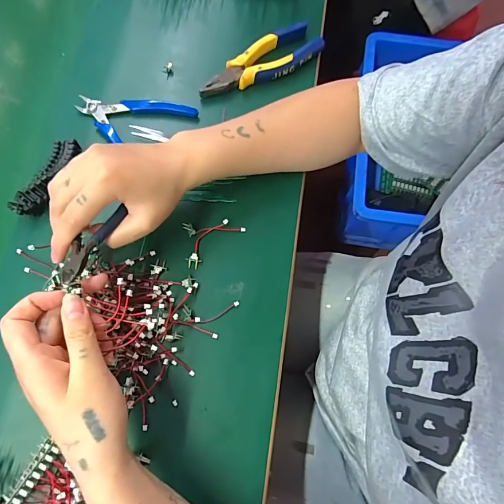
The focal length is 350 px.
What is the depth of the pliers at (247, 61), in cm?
41.7
